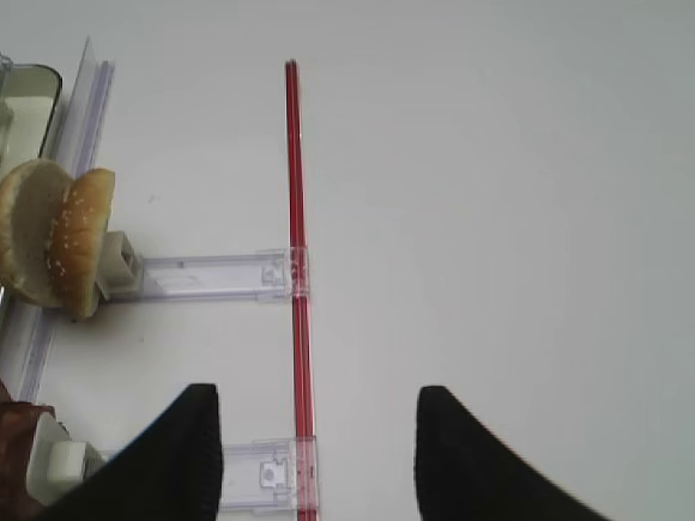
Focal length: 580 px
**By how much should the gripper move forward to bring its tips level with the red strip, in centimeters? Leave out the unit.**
23.2

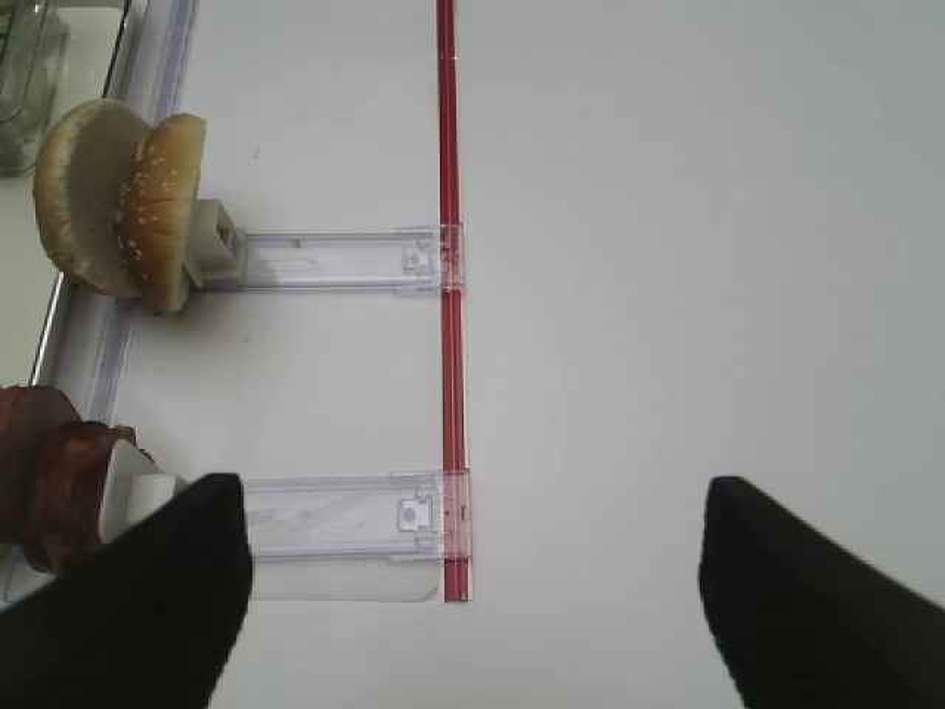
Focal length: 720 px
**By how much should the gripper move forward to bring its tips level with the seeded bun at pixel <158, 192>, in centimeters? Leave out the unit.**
19.7

